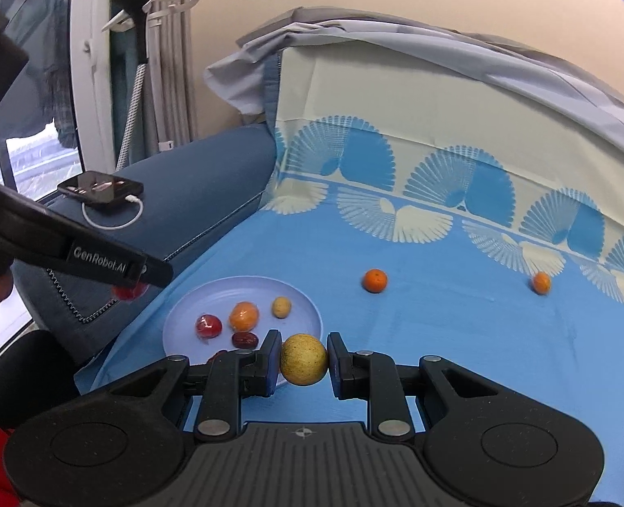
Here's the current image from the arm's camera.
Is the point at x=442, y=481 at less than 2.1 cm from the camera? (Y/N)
N
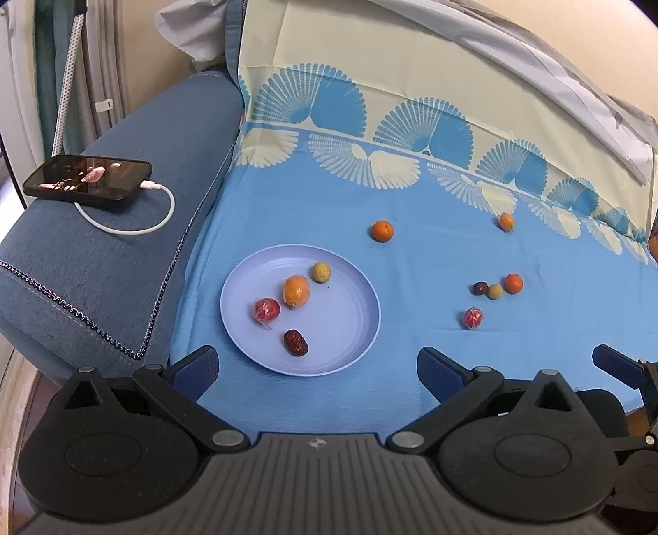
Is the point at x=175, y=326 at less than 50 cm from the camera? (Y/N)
Y
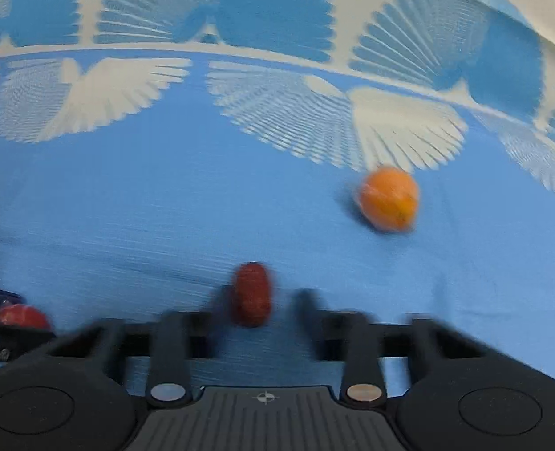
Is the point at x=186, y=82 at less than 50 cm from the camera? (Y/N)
Y
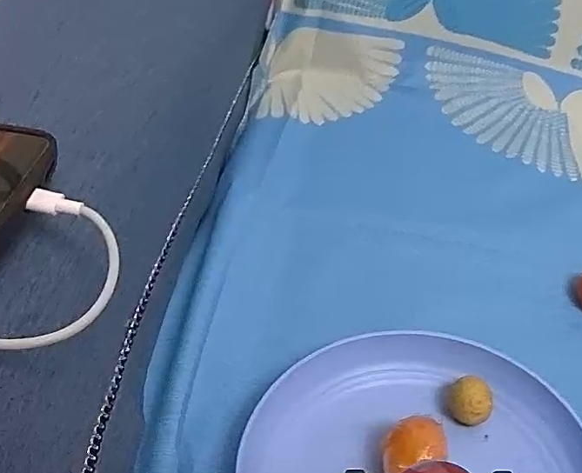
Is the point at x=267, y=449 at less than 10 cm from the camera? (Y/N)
N
